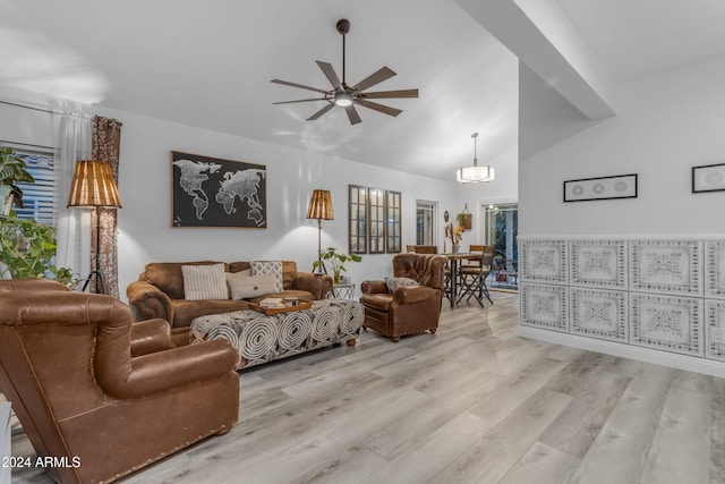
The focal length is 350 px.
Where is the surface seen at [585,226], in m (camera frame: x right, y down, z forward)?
(2.35, -0.17, 3.69)

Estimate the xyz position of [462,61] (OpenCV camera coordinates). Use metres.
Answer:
(1.26, -2.26, 4.39)

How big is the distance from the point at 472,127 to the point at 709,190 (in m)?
3.72

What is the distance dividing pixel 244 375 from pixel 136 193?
2.58 m

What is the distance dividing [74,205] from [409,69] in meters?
3.78

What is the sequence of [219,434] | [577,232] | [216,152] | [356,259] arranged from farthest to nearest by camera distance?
1. [356,259]
2. [216,152]
3. [577,232]
4. [219,434]

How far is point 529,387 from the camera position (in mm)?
2672

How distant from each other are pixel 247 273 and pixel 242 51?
256cm

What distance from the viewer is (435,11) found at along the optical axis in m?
3.46

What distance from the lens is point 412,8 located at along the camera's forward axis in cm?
336

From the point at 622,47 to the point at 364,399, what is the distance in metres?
3.57

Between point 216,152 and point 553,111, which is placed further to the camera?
point 216,152

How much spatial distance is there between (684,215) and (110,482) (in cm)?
451

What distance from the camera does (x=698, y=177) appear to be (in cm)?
306

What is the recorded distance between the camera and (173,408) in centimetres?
177

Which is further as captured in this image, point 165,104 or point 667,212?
point 165,104

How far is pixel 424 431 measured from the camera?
2062 millimetres

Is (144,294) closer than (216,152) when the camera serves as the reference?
Yes

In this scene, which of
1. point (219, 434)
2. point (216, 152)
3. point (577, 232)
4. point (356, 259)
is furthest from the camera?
point (356, 259)

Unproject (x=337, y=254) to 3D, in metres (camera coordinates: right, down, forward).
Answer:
(-0.41, 0.20, 5.69)

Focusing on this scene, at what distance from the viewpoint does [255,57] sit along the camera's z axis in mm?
3602

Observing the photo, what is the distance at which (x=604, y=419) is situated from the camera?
7.19 ft

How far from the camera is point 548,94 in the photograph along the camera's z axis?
387 cm
